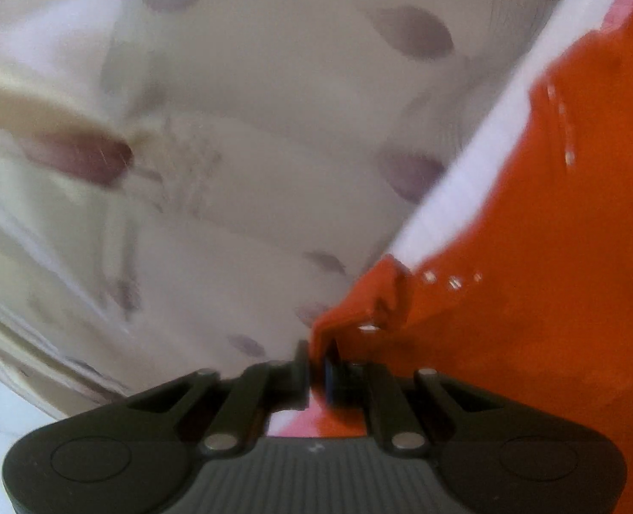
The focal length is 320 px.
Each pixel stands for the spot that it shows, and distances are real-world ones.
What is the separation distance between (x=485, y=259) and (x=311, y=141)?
0.610 feet

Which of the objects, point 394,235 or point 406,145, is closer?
point 406,145

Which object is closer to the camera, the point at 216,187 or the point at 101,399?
the point at 216,187

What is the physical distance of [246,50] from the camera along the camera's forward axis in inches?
9.20

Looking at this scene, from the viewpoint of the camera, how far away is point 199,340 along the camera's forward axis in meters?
0.495

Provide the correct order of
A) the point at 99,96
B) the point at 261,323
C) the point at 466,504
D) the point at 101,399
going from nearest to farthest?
the point at 466,504 < the point at 99,96 < the point at 261,323 < the point at 101,399

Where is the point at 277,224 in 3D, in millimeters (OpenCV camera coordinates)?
(-42, -36, 342)

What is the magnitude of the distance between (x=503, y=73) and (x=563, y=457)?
0.302m

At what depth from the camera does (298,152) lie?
0.294 m

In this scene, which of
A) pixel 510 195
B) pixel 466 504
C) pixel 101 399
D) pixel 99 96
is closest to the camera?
pixel 466 504

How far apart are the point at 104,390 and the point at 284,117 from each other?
64.9 centimetres

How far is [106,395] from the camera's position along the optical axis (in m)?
0.543

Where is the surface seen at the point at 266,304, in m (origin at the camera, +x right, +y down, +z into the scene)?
(-0.068, 0.065, 0.433)

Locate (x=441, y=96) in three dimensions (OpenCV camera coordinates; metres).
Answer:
(0.111, -0.147, 0.246)

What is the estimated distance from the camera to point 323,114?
270 mm

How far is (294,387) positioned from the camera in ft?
0.290

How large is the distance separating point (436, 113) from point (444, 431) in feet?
0.898

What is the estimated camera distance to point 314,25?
0.715ft

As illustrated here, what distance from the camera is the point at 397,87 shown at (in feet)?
0.811

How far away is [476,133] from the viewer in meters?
0.262

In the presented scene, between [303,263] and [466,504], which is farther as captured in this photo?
[303,263]

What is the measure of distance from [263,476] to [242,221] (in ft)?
1.037

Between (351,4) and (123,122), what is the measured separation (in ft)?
0.811
